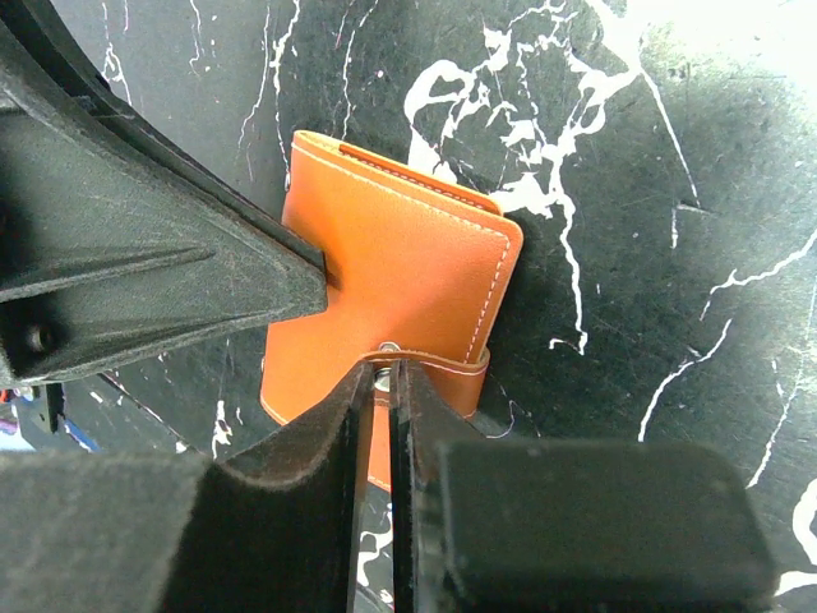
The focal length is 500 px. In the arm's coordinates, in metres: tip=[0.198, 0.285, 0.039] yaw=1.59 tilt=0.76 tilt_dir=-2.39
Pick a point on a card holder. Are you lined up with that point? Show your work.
Card holder: at (421, 249)
Where the gripper would land if it went straight down: (384, 366)
Error right in the picture ~ 0.009 m
Error up in the picture ~ 0.035 m
Picture right, in the arm's axes = (cos(yaw), sin(yaw)) = (cos(1.59), sin(1.59)) = (-0.019, 1.000)
Picture up, in the arm's axes = (-sin(yaw), cos(yaw)) = (-1.000, -0.019)
Move = error right * picture right + error up * picture up = 0.009 * (-0.019, 1.000) + 0.035 * (-1.000, -0.019) = (-0.035, 0.008) m
Goal = tip + move = (0.198, 0.285) + (-0.035, 0.008) = (0.163, 0.293) m
Distance to move = sqrt((-0.035)**2 + 0.008**2) = 0.036 m
Lined up (within 0.02 m)? 0.036 >= 0.02, so no
